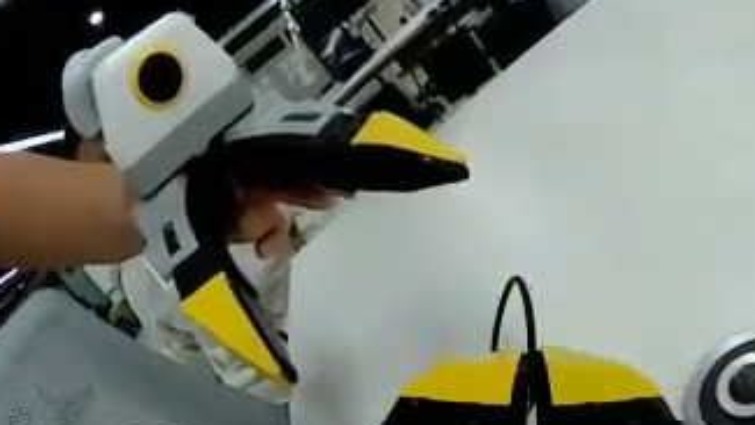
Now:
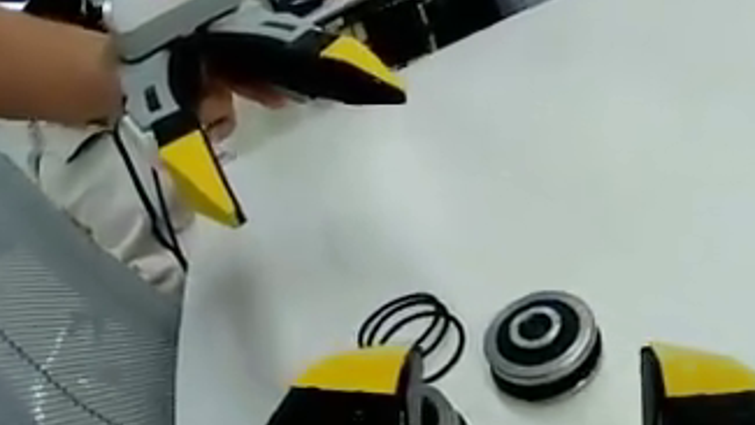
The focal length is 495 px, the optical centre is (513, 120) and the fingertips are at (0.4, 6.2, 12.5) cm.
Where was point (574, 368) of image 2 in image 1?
out of view
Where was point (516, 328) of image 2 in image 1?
[726, 387]
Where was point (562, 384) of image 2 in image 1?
out of view
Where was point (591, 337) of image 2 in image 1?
out of view
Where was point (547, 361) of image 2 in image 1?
out of view
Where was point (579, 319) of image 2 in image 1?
out of view
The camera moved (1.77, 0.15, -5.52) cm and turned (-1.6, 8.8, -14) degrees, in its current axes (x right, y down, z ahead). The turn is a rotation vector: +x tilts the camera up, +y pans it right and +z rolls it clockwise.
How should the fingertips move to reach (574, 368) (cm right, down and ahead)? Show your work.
Same point in image 1: out of view, so can't triangulate
Estimated depth ≈ 15.3 cm
Right of the camera ≈ 2.1 cm
Down from the camera ≈ 8.5 cm
Offset = (right, down, depth) − fingertips = (2.1, 8.5, 15.3) − (0.4, 6.2, 12.5) = (1.7, 2.3, 2.8) cm
Would the fingertips close on that exact spot? no
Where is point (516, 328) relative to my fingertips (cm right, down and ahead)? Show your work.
Same point in image 1: (726, 387)
Lens distortion: too large to triangulate
Estimated depth ≈ 17.1 cm
Right of the camera ≈ 0.1 cm
Down from the camera ≈ 7.7 cm
Offset = (right, down, depth) − fingertips = (0.1, 7.7, 17.1) − (0.4, 6.2, 12.5) = (-0.3, 1.5, 4.6) cm
Would the fingertips close on that exact spot? no
